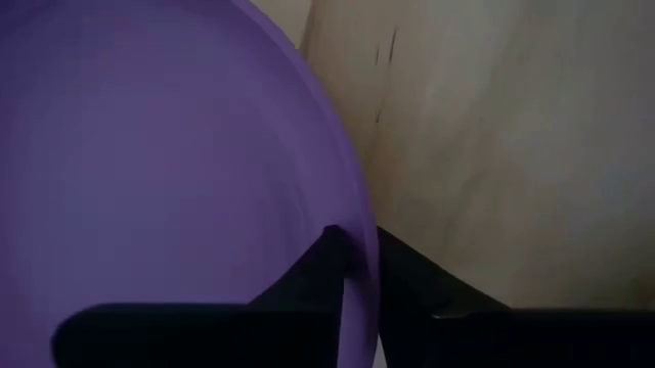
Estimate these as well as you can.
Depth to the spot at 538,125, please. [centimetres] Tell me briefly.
Around 11.3 cm.

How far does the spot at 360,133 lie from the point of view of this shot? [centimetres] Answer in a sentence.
It's about 12.2 cm away.

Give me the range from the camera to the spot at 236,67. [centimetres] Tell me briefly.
Approximately 11.9 cm.

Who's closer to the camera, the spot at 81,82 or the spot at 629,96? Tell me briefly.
Closer: the spot at 629,96

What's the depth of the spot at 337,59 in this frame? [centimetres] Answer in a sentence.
Its depth is about 12.0 cm.

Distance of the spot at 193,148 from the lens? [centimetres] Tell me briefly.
13.2 cm from the camera.

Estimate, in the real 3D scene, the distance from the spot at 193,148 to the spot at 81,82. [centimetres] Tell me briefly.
Just about 5.5 cm.

